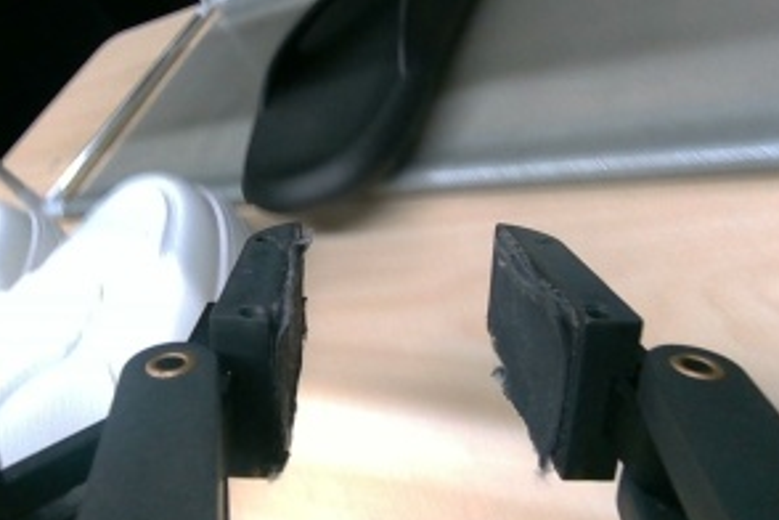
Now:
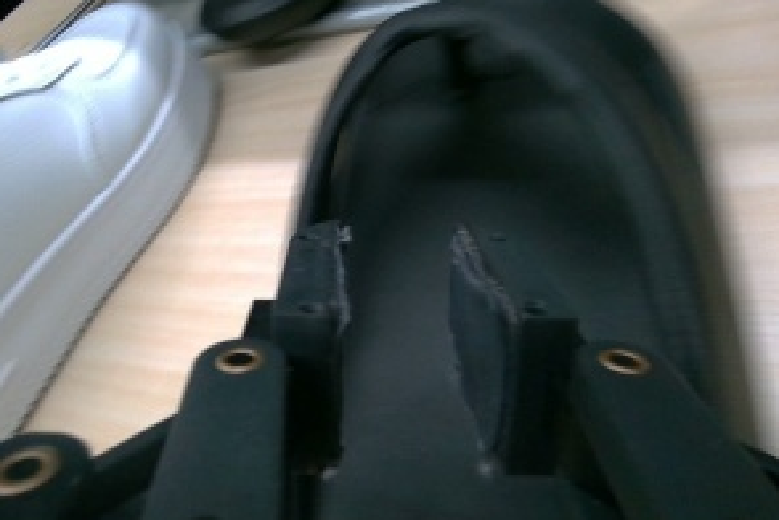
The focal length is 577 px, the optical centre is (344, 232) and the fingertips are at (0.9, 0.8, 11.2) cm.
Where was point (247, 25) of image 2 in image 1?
[302, 205]
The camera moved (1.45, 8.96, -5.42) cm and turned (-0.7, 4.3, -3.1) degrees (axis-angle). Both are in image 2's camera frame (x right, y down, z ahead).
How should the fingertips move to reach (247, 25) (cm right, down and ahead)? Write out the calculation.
Same point in image 1: (302, 205)
Lens distortion: small
With the camera's turn undone = (302, 205) rotated by (0.7, -4.3, 3.1) degrees = (260, 194)
Shift in y = 194 − 25 = 169 px
Pixels from centre = 194 − 232 = -38 px
Depth = (focal length × move down − pixels from centre × move ahead) ÷ shift = (577 × 8.96 − (-38) × (-5.42)) ÷ 169 = (5169.92 − 205.96) ÷ 169 = 4963.96 ÷ 169 = 29.4 cm
Right of the camera = (x − centre x) × depth ÷ focal length = (247 − 344) × 29.4 ÷ 577 = -4.9 cm
Down from the camera = (y − centre y) × depth ÷ focal length = (25 − 232) × 29.4 ÷ 577 = -10.5 cm
From the fingertips = (right, down, depth) − fingertips = (-4.9, -10.5, 29.4) − (0.9, 0.8, 11.2) = (-5.8, -11.3, 18.2) cm
Between the fingers? no
